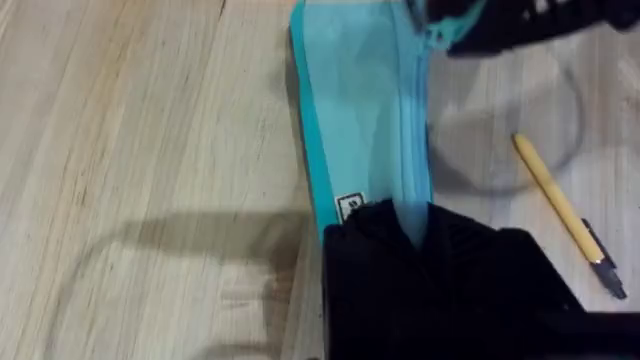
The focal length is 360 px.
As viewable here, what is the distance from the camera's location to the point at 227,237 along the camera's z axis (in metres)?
0.248

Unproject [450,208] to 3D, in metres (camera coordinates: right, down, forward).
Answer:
(0.101, 0.019, 0.275)

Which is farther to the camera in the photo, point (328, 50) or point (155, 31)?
point (155, 31)

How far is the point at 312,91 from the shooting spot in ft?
0.733

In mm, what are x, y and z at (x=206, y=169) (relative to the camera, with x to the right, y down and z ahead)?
(-77, -10, 254)

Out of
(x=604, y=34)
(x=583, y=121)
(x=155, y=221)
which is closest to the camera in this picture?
(x=155, y=221)

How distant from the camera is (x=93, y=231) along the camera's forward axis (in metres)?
0.236

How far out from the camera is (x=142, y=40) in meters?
0.264

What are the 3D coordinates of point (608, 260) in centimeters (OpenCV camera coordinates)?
(22.2, 5.8, 27.7)

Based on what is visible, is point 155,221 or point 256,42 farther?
point 256,42

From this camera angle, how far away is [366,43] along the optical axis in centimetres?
20.6

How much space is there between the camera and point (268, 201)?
256 millimetres

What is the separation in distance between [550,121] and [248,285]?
0.898 ft

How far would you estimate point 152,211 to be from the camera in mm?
244

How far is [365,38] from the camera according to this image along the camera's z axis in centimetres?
20.6

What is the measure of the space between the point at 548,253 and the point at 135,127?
0.319 metres

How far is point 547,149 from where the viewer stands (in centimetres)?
29.7

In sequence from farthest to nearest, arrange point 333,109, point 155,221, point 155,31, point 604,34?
point 604,34
point 155,31
point 155,221
point 333,109

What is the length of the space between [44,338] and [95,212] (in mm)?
80

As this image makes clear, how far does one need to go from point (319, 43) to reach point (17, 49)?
20.9 cm

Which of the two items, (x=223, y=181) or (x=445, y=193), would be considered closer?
(x=223, y=181)

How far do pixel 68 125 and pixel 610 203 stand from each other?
41.3 centimetres

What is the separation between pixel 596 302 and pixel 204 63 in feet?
1.136
